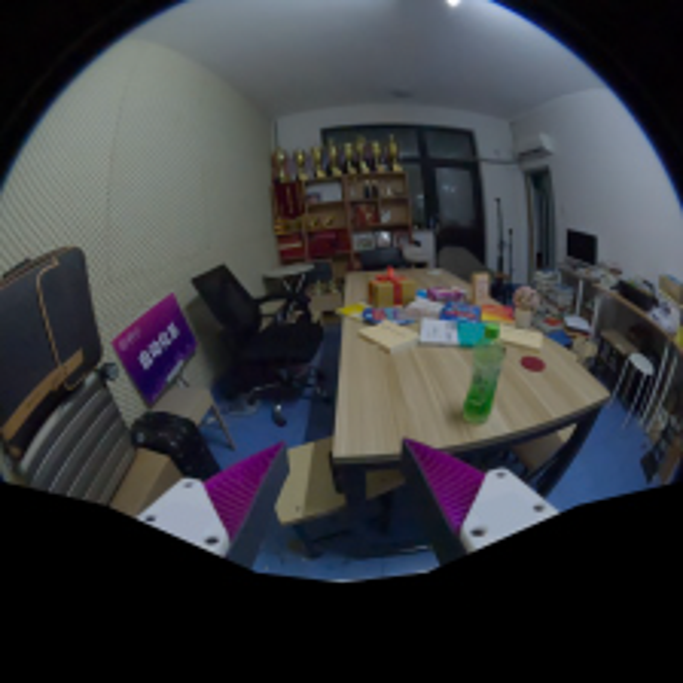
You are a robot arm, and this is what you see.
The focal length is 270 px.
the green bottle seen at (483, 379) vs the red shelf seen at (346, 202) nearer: the green bottle
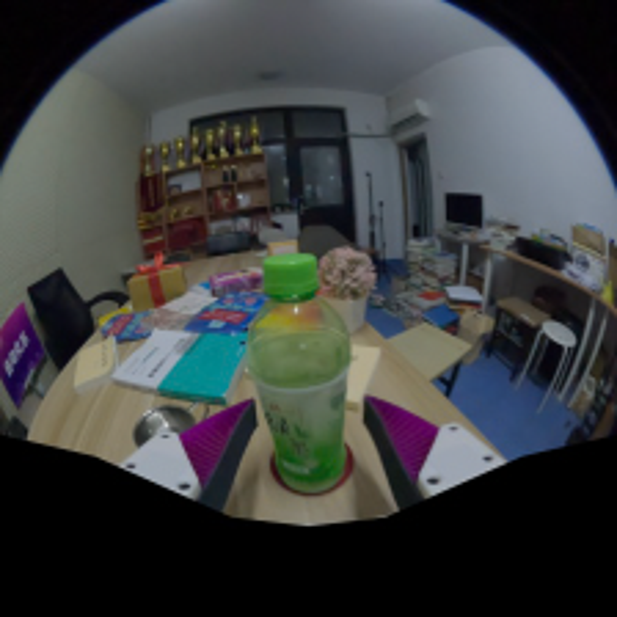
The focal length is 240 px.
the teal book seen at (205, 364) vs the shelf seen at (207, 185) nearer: the teal book
